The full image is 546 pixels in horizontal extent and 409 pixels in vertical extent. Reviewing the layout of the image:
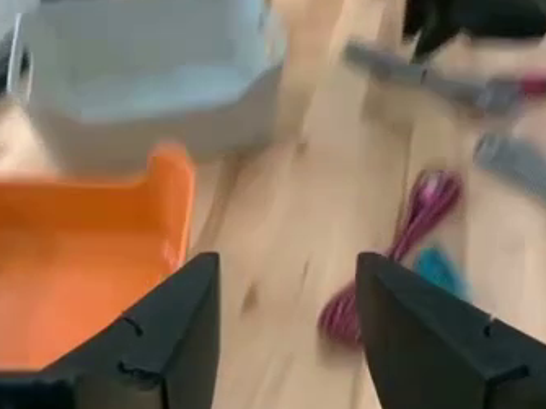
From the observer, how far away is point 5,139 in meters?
0.420

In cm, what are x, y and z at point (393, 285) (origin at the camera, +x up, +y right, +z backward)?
(-1.3, 2.0, -9.0)

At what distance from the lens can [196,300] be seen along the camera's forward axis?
0.081 metres

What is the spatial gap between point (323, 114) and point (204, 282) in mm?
375

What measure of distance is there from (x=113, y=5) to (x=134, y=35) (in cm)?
3.1

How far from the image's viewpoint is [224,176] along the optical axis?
39.8 cm

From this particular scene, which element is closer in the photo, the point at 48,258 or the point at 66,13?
the point at 48,258

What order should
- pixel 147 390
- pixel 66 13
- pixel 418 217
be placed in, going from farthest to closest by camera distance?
pixel 66 13, pixel 418 217, pixel 147 390

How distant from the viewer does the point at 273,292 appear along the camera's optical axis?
13.09 inches

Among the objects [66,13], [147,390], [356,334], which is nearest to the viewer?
[147,390]

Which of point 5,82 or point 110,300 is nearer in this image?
point 110,300

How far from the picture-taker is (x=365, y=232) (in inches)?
14.39

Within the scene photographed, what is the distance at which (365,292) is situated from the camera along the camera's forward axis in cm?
10.0

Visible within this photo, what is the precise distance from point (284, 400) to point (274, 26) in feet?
0.839

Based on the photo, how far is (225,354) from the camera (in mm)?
304

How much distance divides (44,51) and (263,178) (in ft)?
0.705

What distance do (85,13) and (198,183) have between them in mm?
179

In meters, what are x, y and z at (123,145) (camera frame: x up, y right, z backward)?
(0.043, -0.109, -0.376)

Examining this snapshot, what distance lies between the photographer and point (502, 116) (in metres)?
0.452

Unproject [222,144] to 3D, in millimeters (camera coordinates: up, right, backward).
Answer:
(47, -39, -402)

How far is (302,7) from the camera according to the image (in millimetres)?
572

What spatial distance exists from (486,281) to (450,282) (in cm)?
2.9

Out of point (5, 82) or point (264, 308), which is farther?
point (5, 82)
